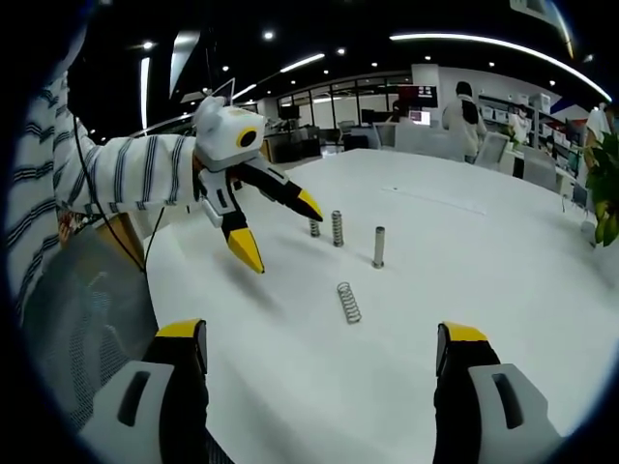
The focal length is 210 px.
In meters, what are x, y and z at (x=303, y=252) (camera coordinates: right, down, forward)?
(-0.023, 0.026, 0.319)

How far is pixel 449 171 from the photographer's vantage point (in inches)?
25.33

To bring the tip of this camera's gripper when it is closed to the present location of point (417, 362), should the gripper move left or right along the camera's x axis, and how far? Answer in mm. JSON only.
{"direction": "right", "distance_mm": 88}

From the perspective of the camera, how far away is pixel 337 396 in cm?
13.4

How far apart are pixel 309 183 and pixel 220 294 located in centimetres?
46.4

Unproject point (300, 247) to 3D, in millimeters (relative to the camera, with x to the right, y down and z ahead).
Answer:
(-29, 19, 332)

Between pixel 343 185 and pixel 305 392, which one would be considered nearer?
pixel 305 392

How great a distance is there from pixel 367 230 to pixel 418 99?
3356 mm

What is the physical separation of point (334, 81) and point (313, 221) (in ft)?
20.656

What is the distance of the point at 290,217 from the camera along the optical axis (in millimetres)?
432

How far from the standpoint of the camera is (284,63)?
3.625 metres

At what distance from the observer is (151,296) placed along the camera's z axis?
0.255 m

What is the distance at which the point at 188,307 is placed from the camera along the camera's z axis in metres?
0.234

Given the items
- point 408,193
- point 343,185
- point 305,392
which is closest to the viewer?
point 305,392

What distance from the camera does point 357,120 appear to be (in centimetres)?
514.3

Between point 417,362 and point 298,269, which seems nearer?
point 417,362

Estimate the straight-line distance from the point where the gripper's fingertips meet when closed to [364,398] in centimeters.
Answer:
8.3

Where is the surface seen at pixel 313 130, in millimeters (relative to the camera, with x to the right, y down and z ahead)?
(-113, -2952, 5152)

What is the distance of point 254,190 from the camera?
0.641 meters

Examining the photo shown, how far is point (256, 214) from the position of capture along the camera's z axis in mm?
474

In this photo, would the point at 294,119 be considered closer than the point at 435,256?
No

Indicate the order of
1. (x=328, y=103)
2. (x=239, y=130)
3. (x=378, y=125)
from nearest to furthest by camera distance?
(x=239, y=130) → (x=378, y=125) → (x=328, y=103)

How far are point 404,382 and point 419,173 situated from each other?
0.665 metres

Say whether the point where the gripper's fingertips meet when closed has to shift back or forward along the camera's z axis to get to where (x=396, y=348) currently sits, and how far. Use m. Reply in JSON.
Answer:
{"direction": "forward", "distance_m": 0.041}

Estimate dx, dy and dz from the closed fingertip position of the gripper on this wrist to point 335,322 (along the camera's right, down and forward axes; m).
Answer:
(0.014, 0.030, 0.079)

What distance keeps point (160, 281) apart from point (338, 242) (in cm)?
33.0

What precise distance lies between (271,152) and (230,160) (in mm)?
5093
